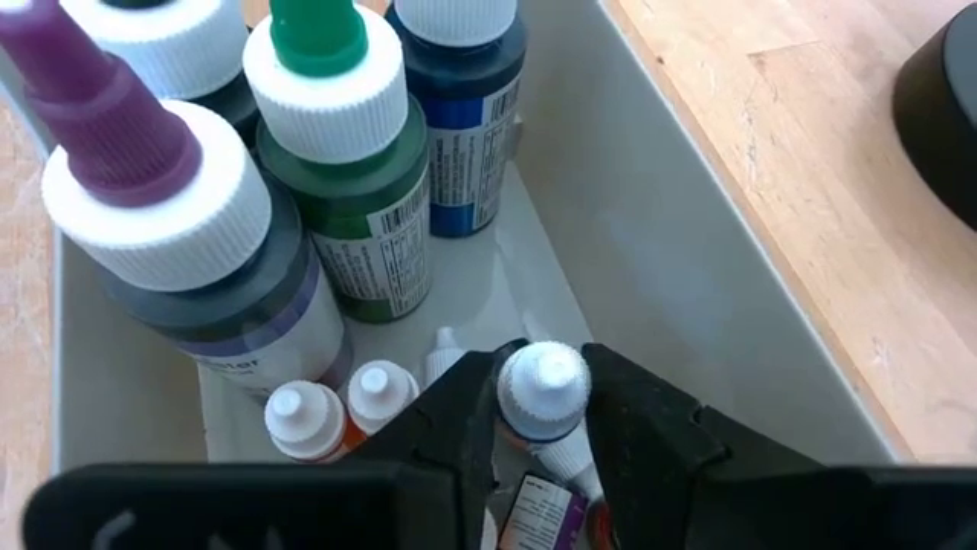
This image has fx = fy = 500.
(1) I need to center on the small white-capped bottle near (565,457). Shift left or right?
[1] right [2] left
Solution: 1
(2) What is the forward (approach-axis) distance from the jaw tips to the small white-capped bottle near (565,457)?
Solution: 1.8 cm.
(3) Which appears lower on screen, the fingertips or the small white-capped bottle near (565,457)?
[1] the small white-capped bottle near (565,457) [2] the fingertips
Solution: 1
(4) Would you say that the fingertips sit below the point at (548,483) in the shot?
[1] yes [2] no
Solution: 2
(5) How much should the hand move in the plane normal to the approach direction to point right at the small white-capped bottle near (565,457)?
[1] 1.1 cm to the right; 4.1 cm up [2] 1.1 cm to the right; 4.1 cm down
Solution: 2
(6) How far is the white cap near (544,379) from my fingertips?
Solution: 2.3 cm.
